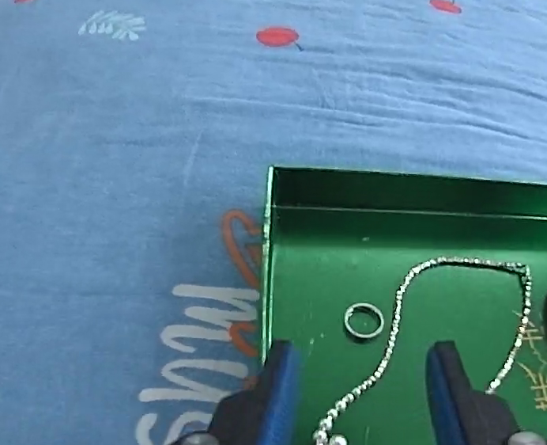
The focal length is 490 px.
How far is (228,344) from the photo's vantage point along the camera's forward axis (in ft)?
0.798

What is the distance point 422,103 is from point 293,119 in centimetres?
11.7

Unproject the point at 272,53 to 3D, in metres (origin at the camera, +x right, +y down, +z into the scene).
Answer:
(-0.005, -0.157, 0.436)

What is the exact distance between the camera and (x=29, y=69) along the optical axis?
0.426 metres

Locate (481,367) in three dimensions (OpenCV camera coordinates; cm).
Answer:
(10.8, 7.8, 23.2)

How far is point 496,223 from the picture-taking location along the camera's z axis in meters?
0.298

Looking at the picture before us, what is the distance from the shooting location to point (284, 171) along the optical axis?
0.285m

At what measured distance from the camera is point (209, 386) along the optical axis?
228 mm

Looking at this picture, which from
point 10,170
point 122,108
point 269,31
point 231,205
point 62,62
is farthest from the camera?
point 269,31

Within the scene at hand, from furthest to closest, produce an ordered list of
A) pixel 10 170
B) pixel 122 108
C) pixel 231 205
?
pixel 122 108
pixel 10 170
pixel 231 205

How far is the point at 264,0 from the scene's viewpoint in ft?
1.718

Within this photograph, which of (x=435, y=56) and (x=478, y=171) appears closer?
(x=478, y=171)

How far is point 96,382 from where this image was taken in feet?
0.748

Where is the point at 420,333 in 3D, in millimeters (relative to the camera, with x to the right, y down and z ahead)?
(78, 60, 247)

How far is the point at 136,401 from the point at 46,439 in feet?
0.176

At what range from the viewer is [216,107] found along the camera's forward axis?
1.236 feet

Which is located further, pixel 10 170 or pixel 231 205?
pixel 10 170

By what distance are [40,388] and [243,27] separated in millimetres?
386

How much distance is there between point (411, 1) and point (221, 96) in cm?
32.2

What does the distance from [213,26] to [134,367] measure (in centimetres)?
36.2

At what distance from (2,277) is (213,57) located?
268 millimetres

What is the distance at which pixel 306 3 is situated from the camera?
1.715 feet

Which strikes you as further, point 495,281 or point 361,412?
point 495,281
